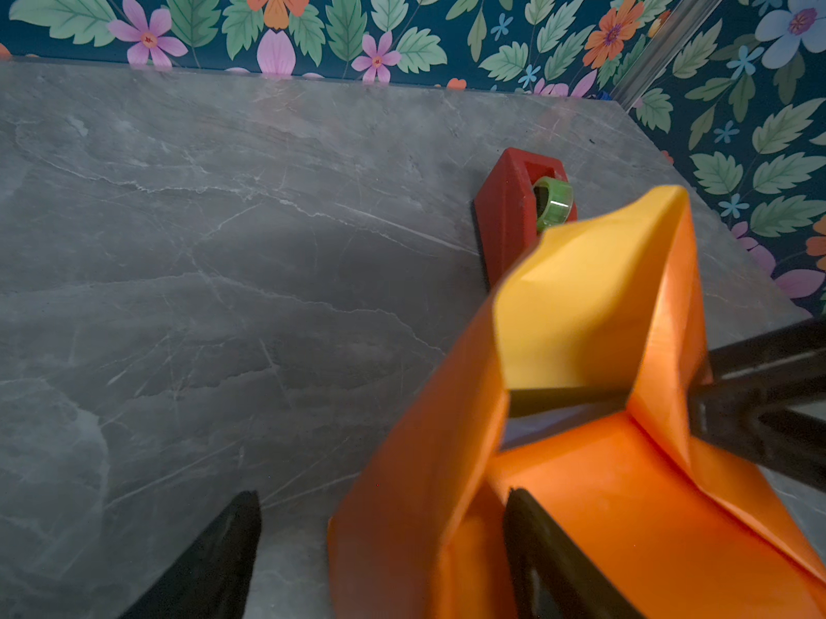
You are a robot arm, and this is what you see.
Measured only along the gripper's pointing direction, how far away from the fingertips is the red tape dispenser in mm? A rough figure will do.
240
What vertical offset, in the gripper frame, lies between the red tape dispenser and the gripper's approach axis in mm? A rough figure will do.
up by 22
Would you say the red tape dispenser is left or right of the gripper?
right
